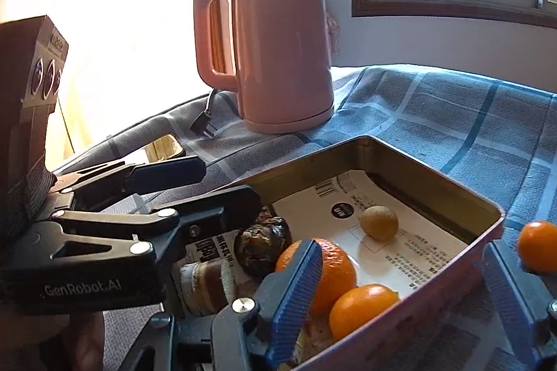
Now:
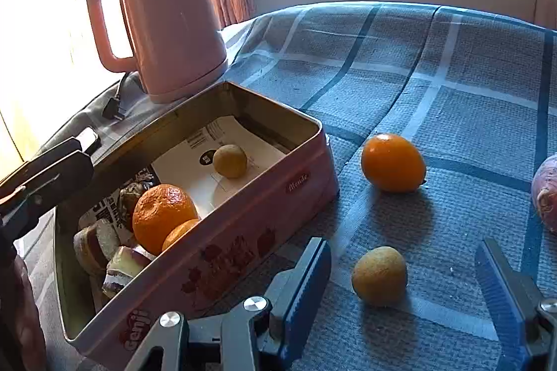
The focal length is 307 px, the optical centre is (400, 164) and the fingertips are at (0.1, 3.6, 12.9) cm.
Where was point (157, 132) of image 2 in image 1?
[286, 173]
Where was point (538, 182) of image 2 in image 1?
out of view
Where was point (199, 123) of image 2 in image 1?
[330, 172]
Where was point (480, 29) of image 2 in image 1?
out of view
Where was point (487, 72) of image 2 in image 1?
out of view
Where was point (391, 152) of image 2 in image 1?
[545, 238]
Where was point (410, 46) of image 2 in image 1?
[529, 130]
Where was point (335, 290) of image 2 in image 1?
[504, 356]
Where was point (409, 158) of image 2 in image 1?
out of view
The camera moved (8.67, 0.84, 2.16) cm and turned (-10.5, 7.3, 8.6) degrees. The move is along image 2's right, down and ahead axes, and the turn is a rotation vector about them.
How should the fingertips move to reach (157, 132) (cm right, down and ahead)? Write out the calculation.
Match in image 1: (286, 173)
Lens distortion: too large to triangulate
Depth ≈ 19.8 cm
Right of the camera ≈ -20.7 cm
Down from the camera ≈ -2.8 cm
Offset = (right, down, depth) − fingertips = (-20.7, -2.8, 19.8) − (0.1, 3.6, 12.9) = (-20.8, -6.4, 6.9) cm
Between the fingers? no
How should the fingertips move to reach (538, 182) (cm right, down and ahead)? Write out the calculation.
Match in image 1: out of view, so can't triangulate
Depth ≈ 16.3 cm
Right of the camera ≈ 7.9 cm
Down from the camera ≈ 1.0 cm
Offset = (right, down, depth) − fingertips = (7.9, 1.0, 16.3) − (0.1, 3.6, 12.9) = (7.8, -2.6, 3.4) cm
Between the fingers? no
